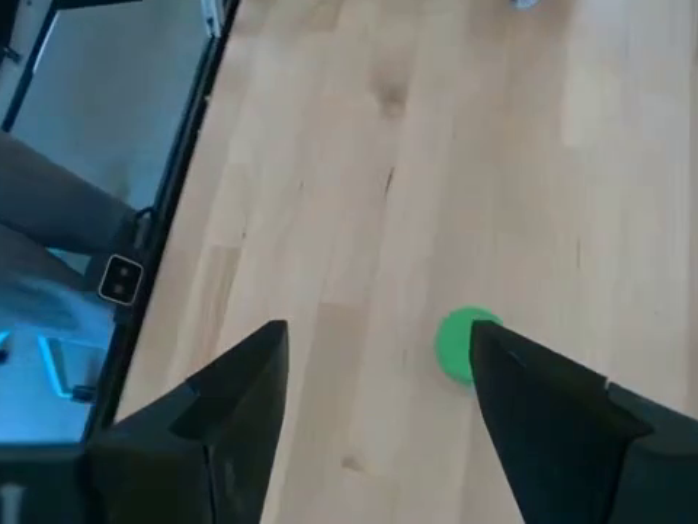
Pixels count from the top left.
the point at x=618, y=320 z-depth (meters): 0.356
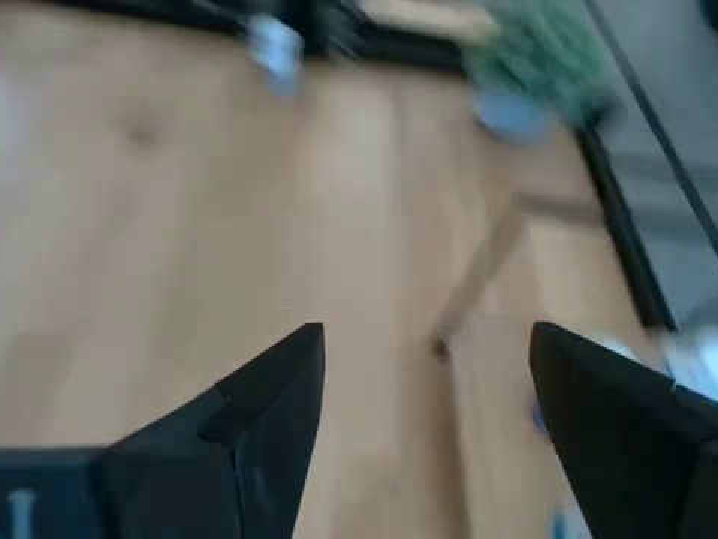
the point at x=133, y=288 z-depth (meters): 0.389
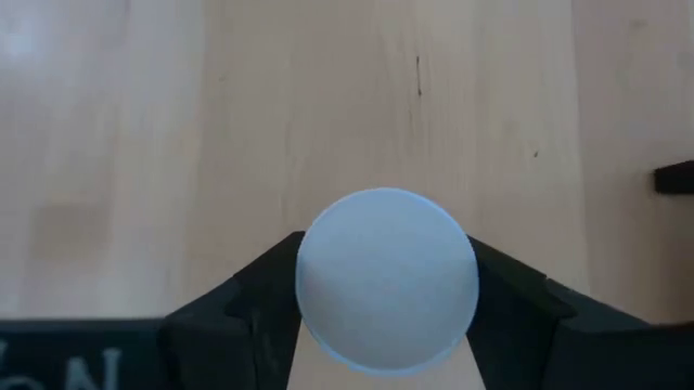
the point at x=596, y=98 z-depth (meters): 0.160
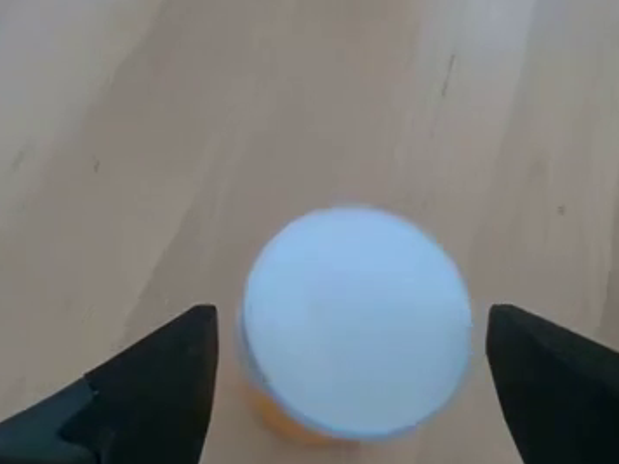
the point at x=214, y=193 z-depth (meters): 0.187
